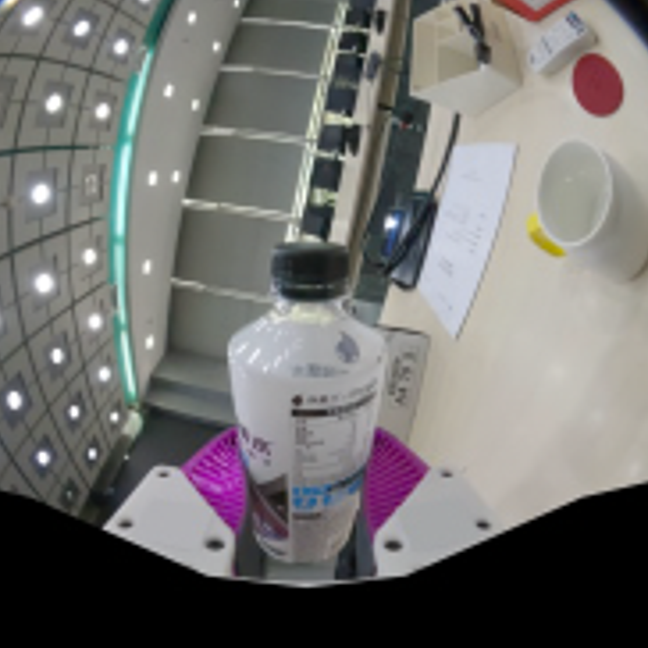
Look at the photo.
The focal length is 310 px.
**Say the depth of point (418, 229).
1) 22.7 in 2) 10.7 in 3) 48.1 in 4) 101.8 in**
1

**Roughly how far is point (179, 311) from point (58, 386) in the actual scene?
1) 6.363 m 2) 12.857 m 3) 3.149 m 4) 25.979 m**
3

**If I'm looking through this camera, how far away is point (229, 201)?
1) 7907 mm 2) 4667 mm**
2

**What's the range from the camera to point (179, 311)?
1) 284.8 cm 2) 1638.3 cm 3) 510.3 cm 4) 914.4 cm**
3

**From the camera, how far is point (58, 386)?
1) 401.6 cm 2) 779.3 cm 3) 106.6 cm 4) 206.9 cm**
4

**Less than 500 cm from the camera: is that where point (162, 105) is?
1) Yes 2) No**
1

